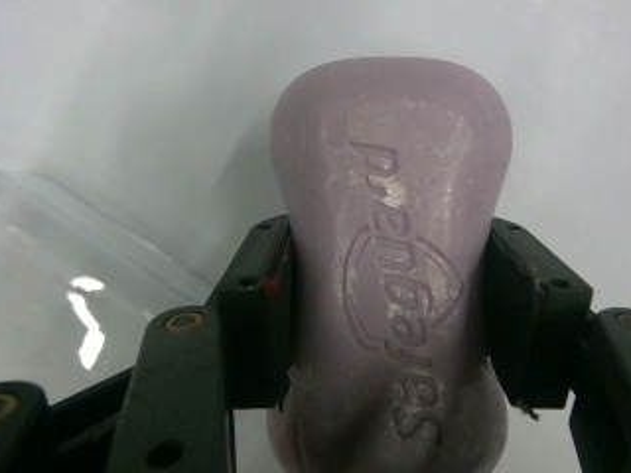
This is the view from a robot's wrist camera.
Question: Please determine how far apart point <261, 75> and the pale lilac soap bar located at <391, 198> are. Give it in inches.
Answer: 3.2 in or so.

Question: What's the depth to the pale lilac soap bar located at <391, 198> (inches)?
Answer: Around 2.8 in.

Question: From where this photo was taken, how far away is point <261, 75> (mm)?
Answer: The depth is 134 mm.

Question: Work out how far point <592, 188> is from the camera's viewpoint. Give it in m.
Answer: 0.127 m from the camera.

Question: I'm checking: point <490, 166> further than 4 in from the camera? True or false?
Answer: False

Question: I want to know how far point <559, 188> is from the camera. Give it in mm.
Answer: 128 mm, roughly.

